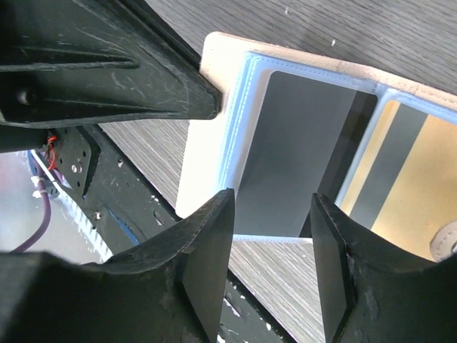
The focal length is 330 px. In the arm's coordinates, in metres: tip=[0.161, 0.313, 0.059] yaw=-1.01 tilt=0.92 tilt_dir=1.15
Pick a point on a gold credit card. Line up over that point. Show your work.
Gold credit card: at (444, 173)
Where the gripper would land: (279, 196)
Gap right in the picture ≈ 0.065 m
Gap up in the picture ≈ 0.013 m
Picture right, in the arm's axes = (cos(yaw), sin(yaw)) = (cos(-1.01), sin(-1.01)) = (0.532, -0.847)
Picture up, in the arm's axes = (-sin(yaw), cos(yaw)) = (0.847, 0.532)
Move = gap right · picture right + gap up · picture up = 0.065 · (0.532, -0.847) + 0.013 · (0.847, 0.532) = (0.046, -0.048) m
Target = tip + move = (0.161, 0.313) + (0.046, -0.048) = (0.207, 0.265) m
Distance to move = √(0.046² + (-0.048)²) = 0.066 m
Already lined up (within 0.02 m)? 0.066 ≥ 0.02, so no
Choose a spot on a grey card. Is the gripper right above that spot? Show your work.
Grey card: at (293, 147)
Where the gripper would land: (279, 196)
Gap right in the picture ≈ 0.008 m
Gap up in the picture ≈ 0.024 m
Picture right, in the arm's axes = (cos(yaw), sin(yaw)) = (cos(-1.01), sin(-1.01)) = (0.532, -0.847)
Picture up, in the arm's axes = (-sin(yaw), cos(yaw)) = (0.847, 0.532)
Move = gap right · picture right + gap up · picture up = 0.008 · (0.532, -0.847) + 0.024 · (0.847, 0.532) = (0.025, 0.006) m
Target = tip + move = (0.161, 0.313) + (0.025, 0.006) = (0.186, 0.319) m
Distance to move = √(0.025² + 0.006²) = 0.026 m
Lined up (within 0.02 m)? 0.026 ≥ 0.02, so no
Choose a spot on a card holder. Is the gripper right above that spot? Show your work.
Card holder: at (214, 79)
Where the gripper would land: (279, 196)
Gap right in the picture ≈ -0.013 m
Gap up in the picture ≈ 0.053 m
Picture right, in the arm's axes = (cos(yaw), sin(yaw)) = (cos(-1.01), sin(-1.01)) = (0.532, -0.847)
Picture up, in the arm's axes = (-sin(yaw), cos(yaw)) = (0.847, 0.532)
Move = gap right · picture right + gap up · picture up = -0.013 · (0.532, -0.847) + 0.053 · (0.847, 0.532) = (0.038, 0.039) m
Target = tip + move = (0.161, 0.313) + (0.038, 0.039) = (0.199, 0.352) m
Distance to move = √(0.038² + 0.039²) = 0.054 m
Lined up (within 0.02 m)? 0.054 ≥ 0.02, so no
